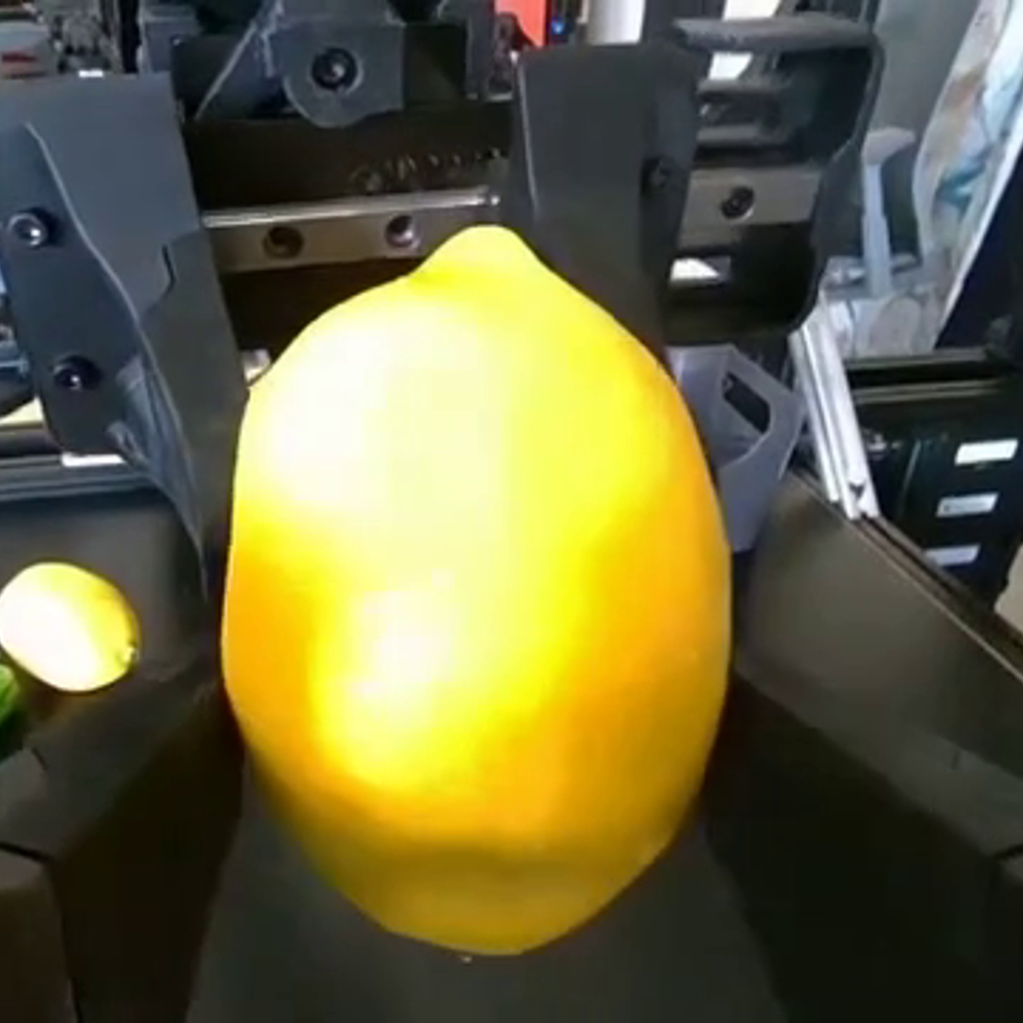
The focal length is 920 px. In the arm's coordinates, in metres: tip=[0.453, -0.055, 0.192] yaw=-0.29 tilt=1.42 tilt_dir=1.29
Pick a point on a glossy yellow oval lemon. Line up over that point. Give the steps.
Glossy yellow oval lemon: pixel (478, 620)
Where the gripper would land: (477, 680)
Gap right in the image ≈ -0.001 m
Gap up in the image ≈ -0.021 m, after correcting for the viewing angle (in raw pixels, the point is above the landing spot)
Image right, in the arm's axes = (cos(yaw), sin(yaw)) = (cos(-0.29), sin(-0.29)) = (0.958, -0.286)
Image up, in the arm's axes = (-sin(yaw), cos(yaw)) = (0.286, 0.958)
Move = gap right * image right + gap up * image up = -0.001 * (0.958, -0.286) + (-0.021) * (0.286, 0.958) = (-0.007, -0.020) m
Goal = tip + move = (0.453, -0.055) + (-0.007, -0.020) = (0.446, -0.075) m
Distance to move = sqrt((-0.007)^2 + (-0.020)^2) = 0.021 m
Lined up before moving (within 0.02 m)? 0.021 >= 0.02, so no
